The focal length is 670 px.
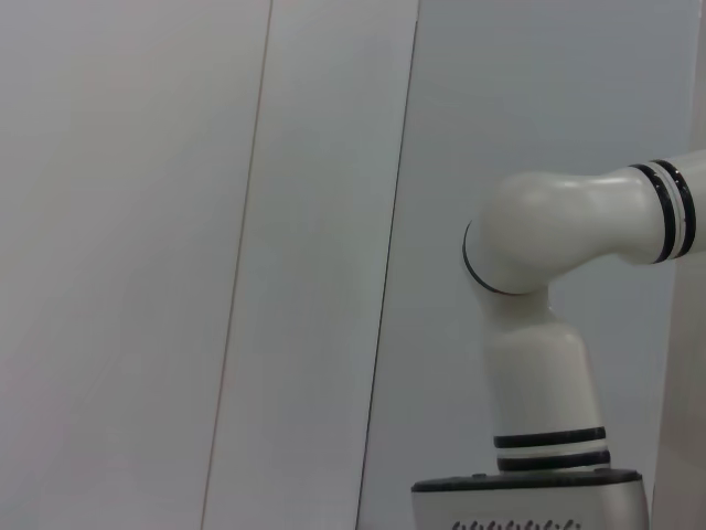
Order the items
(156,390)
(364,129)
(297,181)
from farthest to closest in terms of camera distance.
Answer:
(364,129) → (297,181) → (156,390)

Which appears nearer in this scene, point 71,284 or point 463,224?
point 71,284

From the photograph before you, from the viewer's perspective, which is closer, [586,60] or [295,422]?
[295,422]

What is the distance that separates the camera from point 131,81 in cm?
52.4

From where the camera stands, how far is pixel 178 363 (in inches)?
23.45

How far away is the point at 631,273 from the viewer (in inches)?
34.81

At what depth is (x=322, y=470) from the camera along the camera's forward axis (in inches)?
33.99

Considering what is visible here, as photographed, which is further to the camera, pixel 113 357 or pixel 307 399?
pixel 307 399

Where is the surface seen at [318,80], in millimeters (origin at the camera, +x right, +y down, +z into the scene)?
(-31, -214, 764)

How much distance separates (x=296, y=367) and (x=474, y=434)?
0.304 metres

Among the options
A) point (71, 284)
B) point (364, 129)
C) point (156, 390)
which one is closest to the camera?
point (71, 284)

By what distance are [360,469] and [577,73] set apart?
63.1 centimetres

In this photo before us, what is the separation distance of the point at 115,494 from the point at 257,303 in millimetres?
228

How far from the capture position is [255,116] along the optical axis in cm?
66.5

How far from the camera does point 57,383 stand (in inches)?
19.22

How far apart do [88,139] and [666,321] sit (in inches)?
28.57

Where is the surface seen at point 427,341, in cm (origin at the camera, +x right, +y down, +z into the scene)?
(11.7, 10.5, 96.2)

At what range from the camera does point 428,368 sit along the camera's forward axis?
3.145 ft

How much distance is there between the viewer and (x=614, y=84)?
0.900 meters

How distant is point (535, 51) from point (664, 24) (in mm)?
163

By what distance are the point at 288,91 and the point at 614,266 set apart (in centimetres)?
48.7

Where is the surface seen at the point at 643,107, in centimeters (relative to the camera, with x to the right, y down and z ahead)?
(39.0, -21.0, 88.8)

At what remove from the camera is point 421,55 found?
3.264ft
